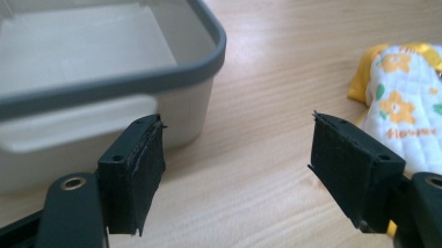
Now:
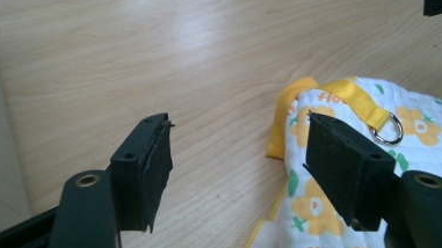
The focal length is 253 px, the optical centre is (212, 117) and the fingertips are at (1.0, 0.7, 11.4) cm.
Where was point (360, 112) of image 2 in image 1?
[430, 61]
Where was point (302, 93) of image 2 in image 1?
[384, 48]
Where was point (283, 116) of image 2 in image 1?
[367, 66]
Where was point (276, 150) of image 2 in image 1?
[356, 93]
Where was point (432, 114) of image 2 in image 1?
out of view
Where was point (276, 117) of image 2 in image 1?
[359, 70]
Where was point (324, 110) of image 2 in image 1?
[403, 56]
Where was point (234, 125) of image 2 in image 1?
[319, 78]
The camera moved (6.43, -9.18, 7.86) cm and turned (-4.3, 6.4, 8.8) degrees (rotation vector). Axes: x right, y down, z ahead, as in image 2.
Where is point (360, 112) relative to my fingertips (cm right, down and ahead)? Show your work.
In image 1: (430, 61)
Lens distortion: small
With the camera's turn undone = (430, 61) rotated by (4.3, -6.4, -8.8) degrees = (378, 17)
Shift in y = 17 - 112 = -95 px
Pixels from centre = 17 - 117 = -100 px
Depth = (focal length * move down - pixels from centre * move ahead) / shift = (253 * (-9.18) - (-100) * 7.86) / (-95) = (-2322.54 - (-786)) / (-95) = -1536.54 / (-95) = 16.2 cm
Right of the camera = (x - centre x) * depth / focal length = (360 - 212) * 16.2 / 253 = 9.5 cm
Down from the camera = (y - centre y) * depth / focal length = (112 - 117) * 16.2 / 253 = -0.3 cm
Offset = (right, down, depth) - fingertips = (9.5, -0.3, 16.2) - (1.0, 0.7, 11.4) = (8.5, -1.0, 4.8) cm
Between the fingers? no
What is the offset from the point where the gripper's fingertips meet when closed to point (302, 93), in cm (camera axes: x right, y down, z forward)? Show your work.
In image 1: (384, 48)
Lens distortion: small
With the camera's turn undone = (384, 48) rotated by (4.3, -6.4, -8.8) degrees = (336, 10)
Shift in y = 10 - 93 = -83 px
Pixels from centre = 10 - 117 = -107 px
Depth = (focal length * move down - pixels from centre * move ahead) / shift = (253 * (-9.18) - (-107) * 7.86) / (-83) = (-2322.54 - (-841.02)) / (-83) = -1481.52 / (-83) = 17.8 cm
Right of the camera = (x - centre x) * depth / focal length = (302 - 212) * 17.8 / 253 = 6.3 cm
Down from the camera = (y - centre y) * depth / focal length = (93 - 117) * 17.8 / 253 = -1.7 cm
Offset = (right, down, depth) - fingertips = (6.3, -1.7, 17.8) - (1.0, 0.7, 11.4) = (5.3, -2.4, 6.4) cm
Between the fingers? no
